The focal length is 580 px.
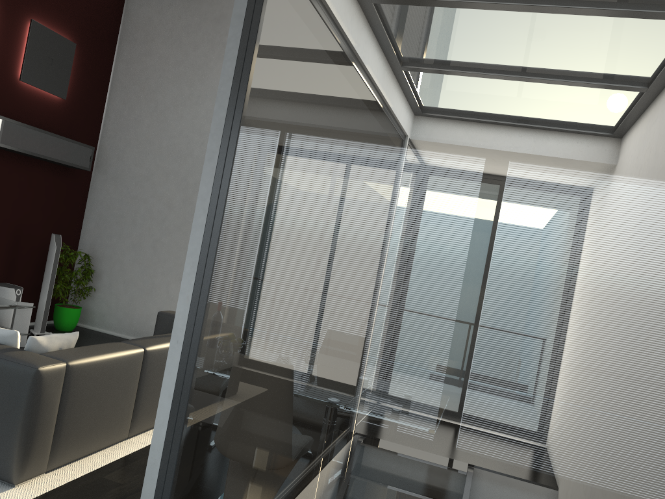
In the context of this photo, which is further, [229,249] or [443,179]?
[229,249]

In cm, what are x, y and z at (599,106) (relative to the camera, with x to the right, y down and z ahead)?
(78, -41, 167)

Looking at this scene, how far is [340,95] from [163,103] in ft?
19.7

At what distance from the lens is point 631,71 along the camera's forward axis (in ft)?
5.43

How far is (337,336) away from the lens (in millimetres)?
1851

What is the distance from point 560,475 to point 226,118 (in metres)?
1.54

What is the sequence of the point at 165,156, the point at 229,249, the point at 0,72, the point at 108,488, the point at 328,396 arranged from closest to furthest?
the point at 328,396
the point at 229,249
the point at 108,488
the point at 0,72
the point at 165,156

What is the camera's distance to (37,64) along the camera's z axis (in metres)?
6.38

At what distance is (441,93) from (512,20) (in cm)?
30

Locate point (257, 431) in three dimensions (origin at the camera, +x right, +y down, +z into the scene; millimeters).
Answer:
(-248, 603, 1907)

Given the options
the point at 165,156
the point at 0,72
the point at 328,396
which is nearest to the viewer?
the point at 328,396

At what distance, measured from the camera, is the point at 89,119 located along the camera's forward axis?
7.37 metres

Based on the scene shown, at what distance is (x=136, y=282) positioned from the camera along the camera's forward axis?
7.30 metres

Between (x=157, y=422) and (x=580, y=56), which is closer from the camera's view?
(x=580, y=56)

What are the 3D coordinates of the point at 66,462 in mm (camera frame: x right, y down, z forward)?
(-1576, 1265, 3414)

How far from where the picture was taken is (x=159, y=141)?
7324 millimetres

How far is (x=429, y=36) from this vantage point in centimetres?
182

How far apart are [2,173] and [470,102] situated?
6031mm

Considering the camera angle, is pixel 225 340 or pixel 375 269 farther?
pixel 225 340

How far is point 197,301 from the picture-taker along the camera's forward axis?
1.99m

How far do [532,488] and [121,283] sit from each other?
6.57m

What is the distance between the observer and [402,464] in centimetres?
177

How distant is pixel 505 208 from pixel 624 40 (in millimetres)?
582
